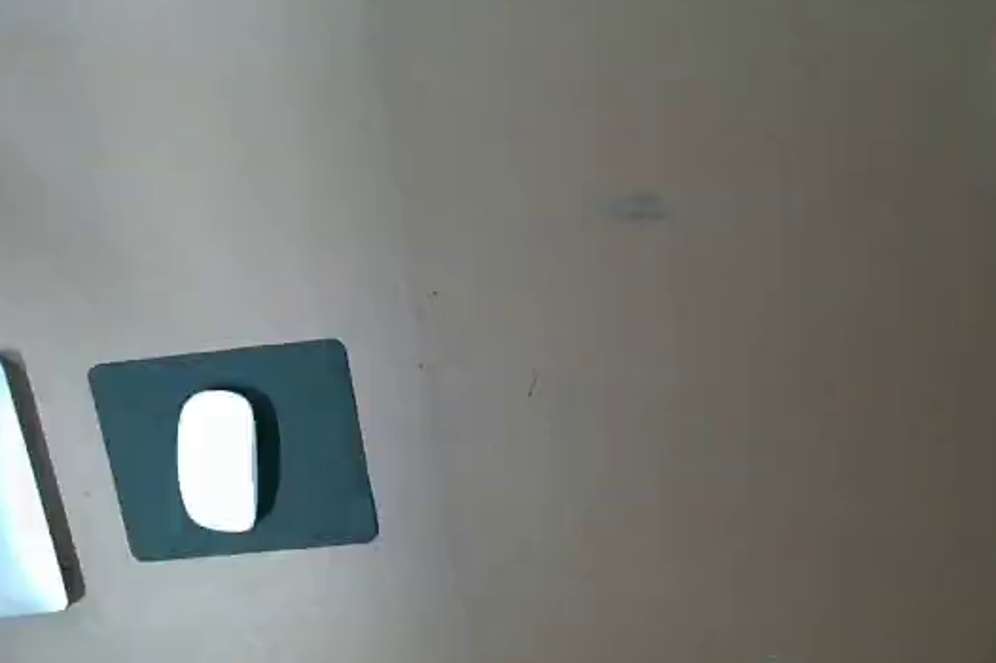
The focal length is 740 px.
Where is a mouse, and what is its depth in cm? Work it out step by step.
Pixel: (218, 427)
Opposite edges: (217, 391), (217, 531)
Size in the image = 531 - 391 = 140 px
Actual size ~ 10.9 cm
Distance = focal length * actual size / size in the image = 740 * 10.9 / 140 = 57.6 cm
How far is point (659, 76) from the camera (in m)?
0.511
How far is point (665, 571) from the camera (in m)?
0.581
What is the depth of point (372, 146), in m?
0.528
